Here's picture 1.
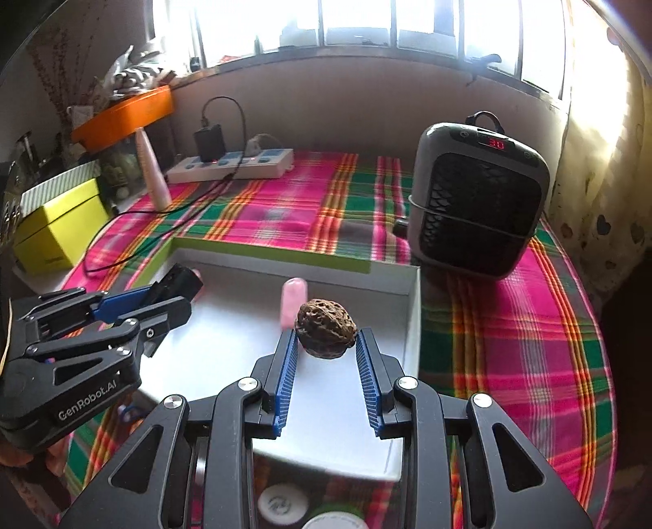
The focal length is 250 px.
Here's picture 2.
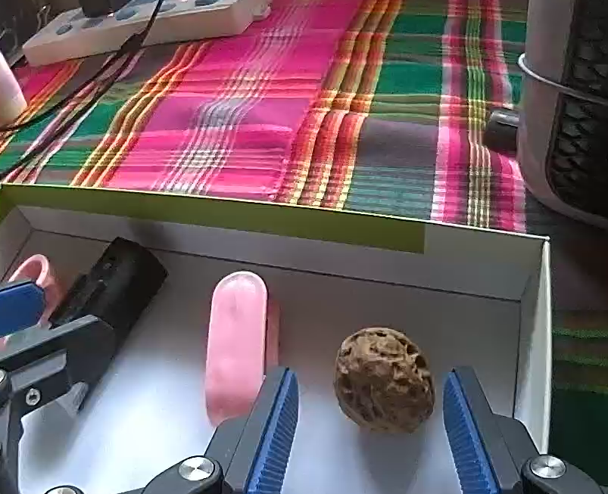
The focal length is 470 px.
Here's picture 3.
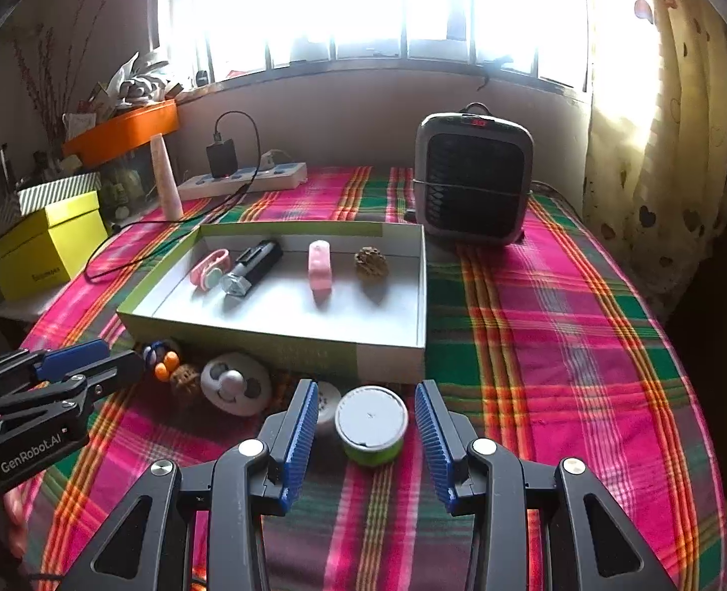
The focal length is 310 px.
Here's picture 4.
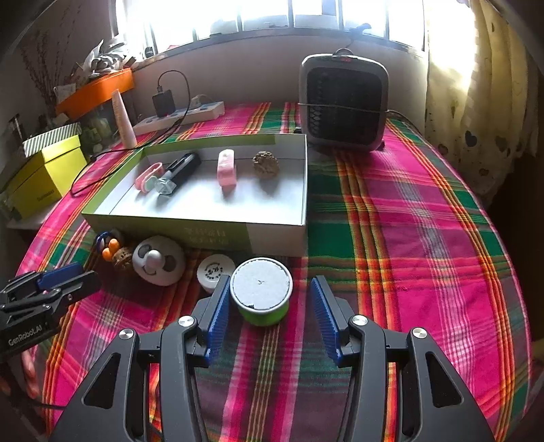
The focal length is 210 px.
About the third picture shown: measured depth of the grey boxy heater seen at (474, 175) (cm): 26.1
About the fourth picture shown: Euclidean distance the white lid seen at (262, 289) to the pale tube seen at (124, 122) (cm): 45.6
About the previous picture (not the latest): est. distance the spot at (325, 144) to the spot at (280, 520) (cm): 62.6
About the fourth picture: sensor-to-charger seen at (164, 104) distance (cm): 40.6
